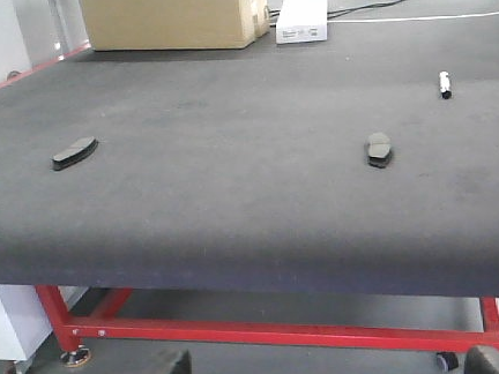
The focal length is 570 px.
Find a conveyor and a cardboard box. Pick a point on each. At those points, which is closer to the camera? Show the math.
Conveyor: pixel (305, 209), depth ≈ 72.0 cm
Cardboard box: pixel (171, 14), depth ≈ 154.9 cm
Comparison: 72.0 < 154.9
Closer: conveyor
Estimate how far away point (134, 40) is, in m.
1.61
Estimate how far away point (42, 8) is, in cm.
162.8
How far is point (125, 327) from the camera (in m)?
1.43
